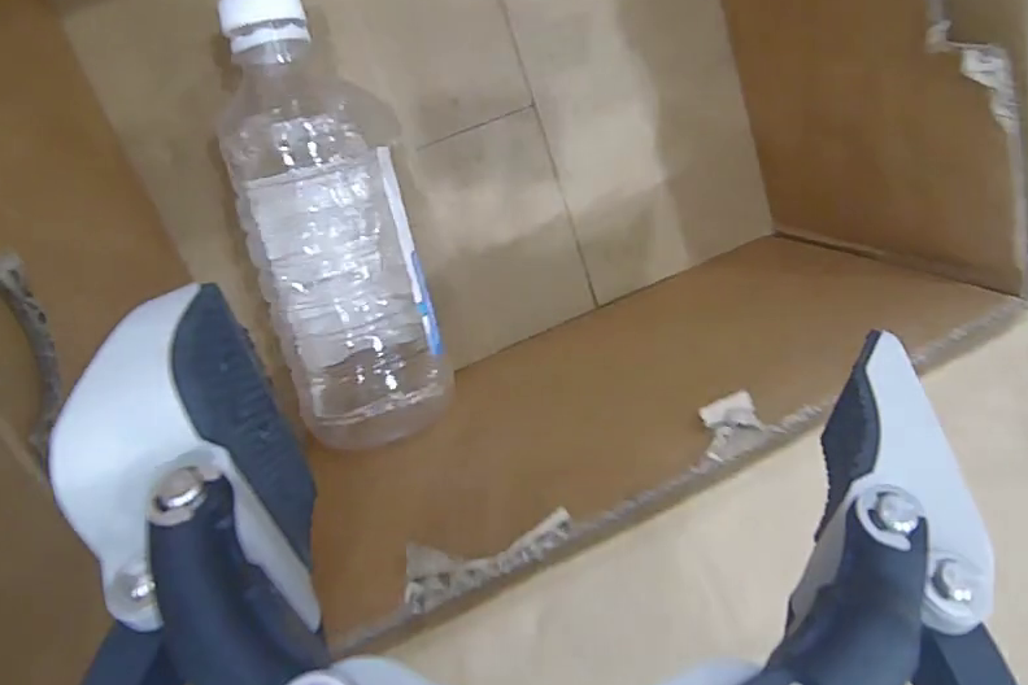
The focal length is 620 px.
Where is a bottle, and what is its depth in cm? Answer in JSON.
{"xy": [321, 209], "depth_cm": 24.2}
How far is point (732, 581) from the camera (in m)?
0.188
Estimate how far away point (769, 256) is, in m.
0.322
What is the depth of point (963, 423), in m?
0.201
